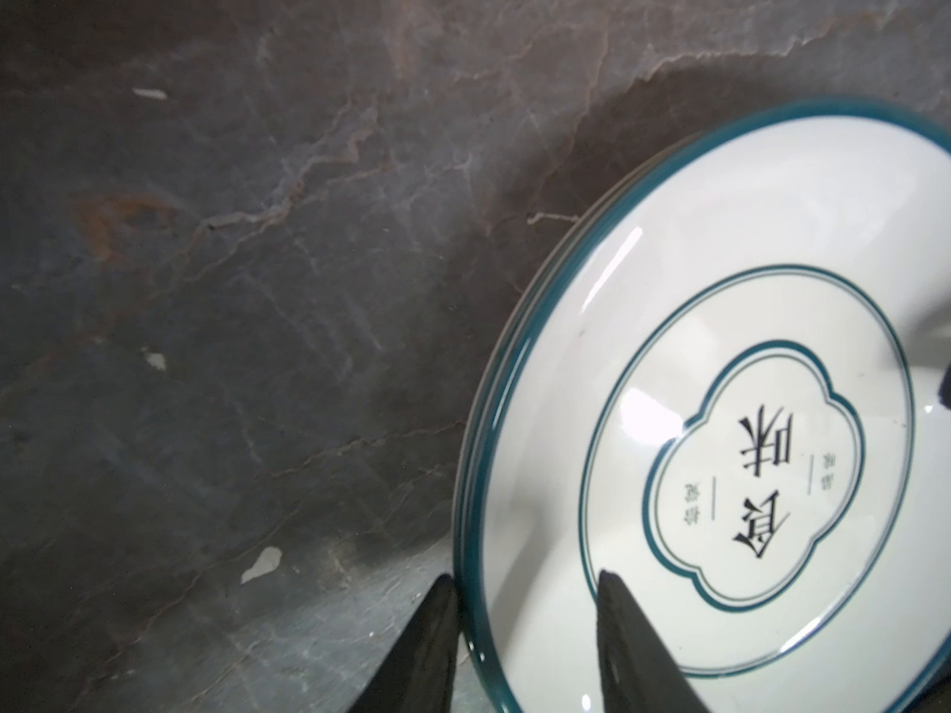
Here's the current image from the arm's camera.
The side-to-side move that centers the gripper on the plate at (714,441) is 6 cm right.
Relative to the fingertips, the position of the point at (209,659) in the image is lower.
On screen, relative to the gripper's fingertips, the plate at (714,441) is higher.
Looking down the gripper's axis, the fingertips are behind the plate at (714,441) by 3 cm.
